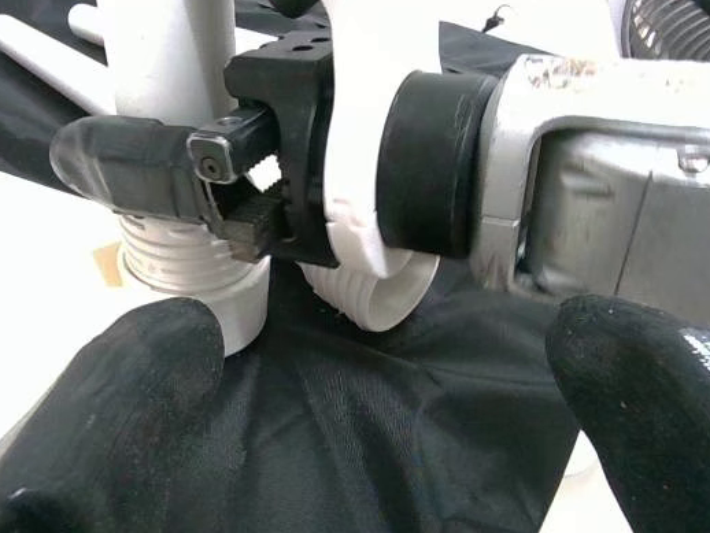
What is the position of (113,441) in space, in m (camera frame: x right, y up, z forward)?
(-0.027, -0.019, 0.060)

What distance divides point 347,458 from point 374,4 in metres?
0.142

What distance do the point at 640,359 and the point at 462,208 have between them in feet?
0.167

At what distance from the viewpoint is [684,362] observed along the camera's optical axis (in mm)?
69

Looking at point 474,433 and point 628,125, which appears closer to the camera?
point 628,125

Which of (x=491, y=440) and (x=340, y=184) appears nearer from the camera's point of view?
(x=340, y=184)

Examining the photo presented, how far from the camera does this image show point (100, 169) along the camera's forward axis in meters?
0.148

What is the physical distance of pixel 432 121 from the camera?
116 millimetres

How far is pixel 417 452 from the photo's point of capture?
19.6 cm

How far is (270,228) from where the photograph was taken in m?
0.135

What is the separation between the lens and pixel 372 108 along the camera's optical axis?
118 mm

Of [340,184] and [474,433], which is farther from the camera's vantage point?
[474,433]

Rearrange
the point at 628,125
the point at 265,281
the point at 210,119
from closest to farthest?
1. the point at 628,125
2. the point at 210,119
3. the point at 265,281

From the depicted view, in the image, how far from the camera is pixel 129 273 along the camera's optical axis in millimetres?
184

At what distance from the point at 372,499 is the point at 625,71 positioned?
0.464ft

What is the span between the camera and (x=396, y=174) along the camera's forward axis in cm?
11.7

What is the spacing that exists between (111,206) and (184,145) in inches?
1.44

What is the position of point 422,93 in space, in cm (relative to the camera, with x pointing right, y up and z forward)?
(1.4, 3.6, 11.9)

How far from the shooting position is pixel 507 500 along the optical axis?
0.193 m

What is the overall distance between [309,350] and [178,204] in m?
0.104

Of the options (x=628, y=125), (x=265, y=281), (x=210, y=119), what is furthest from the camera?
(x=265, y=281)

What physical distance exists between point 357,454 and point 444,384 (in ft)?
0.162

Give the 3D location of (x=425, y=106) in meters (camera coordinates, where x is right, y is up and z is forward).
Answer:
(0.015, 0.033, 0.117)
